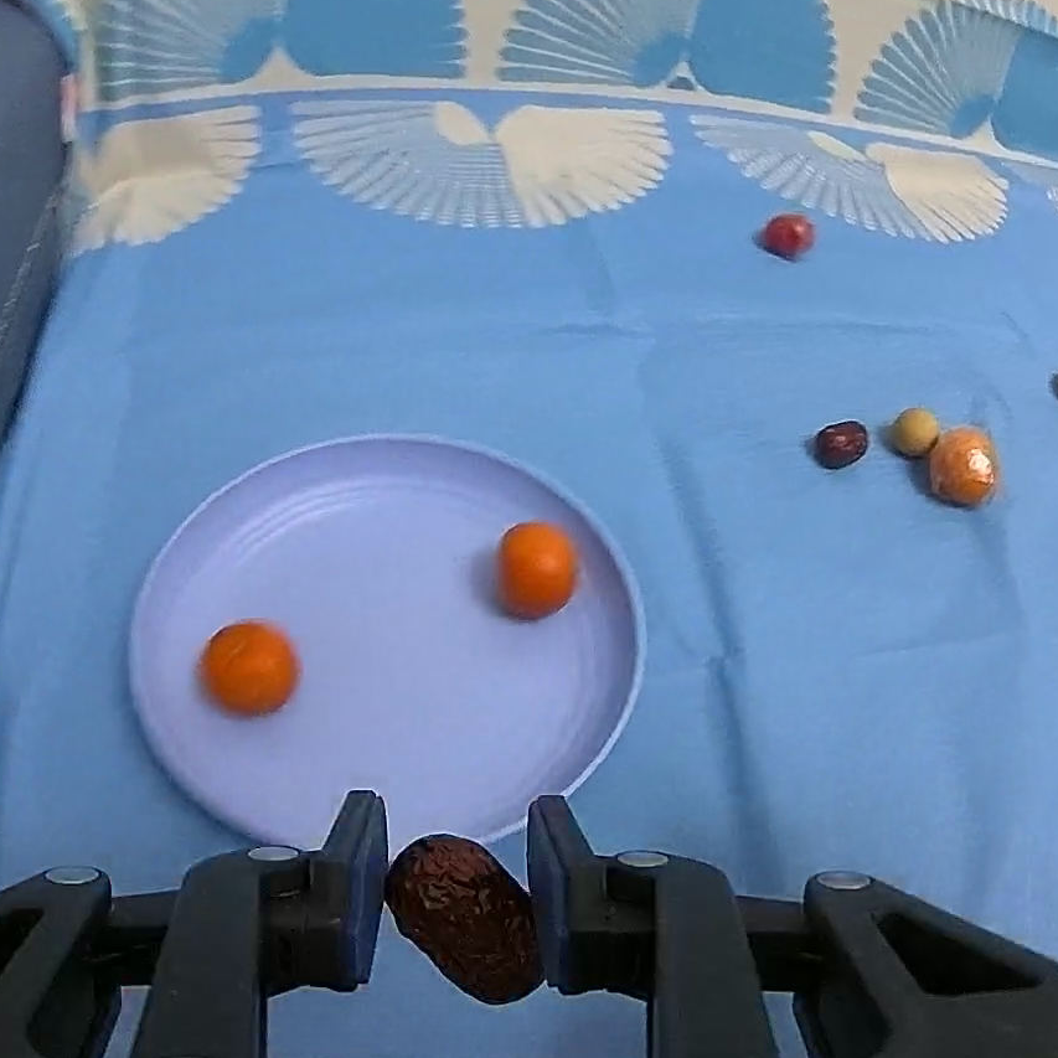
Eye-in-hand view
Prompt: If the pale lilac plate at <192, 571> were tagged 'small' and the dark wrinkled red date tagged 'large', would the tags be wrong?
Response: Yes

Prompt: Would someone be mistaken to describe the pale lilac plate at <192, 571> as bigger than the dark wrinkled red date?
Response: No

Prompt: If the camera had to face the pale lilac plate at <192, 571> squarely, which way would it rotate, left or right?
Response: Left

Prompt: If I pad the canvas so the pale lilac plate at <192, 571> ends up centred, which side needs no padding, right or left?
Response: Right

